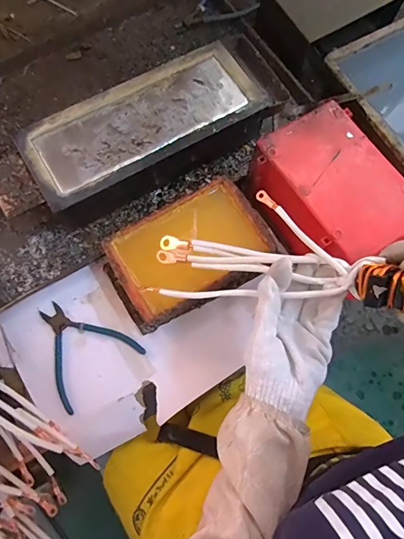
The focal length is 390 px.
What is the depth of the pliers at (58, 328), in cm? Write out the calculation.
Opposite edges: (52, 301), (72, 414)
True size across the line of sight ≈ 15.9 cm
Size in the image = sqrt((72 - 52)^2 + (414 - 301)^2) = 115 px
Depth = focal length * true size / size in the image = 390 * 15.9 / 115 = 53.9 cm
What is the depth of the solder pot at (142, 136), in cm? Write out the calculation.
Opposite edges: (33, 178), (248, 70)
True size across the line of sight ≈ 36.7 cm
Size in the image = sqrt((248 - 33)^2 + (178 - 70)^2) = 241 px
Depth = focal length * true size / size in the image = 390 * 36.7 / 241 = 59.4 cm
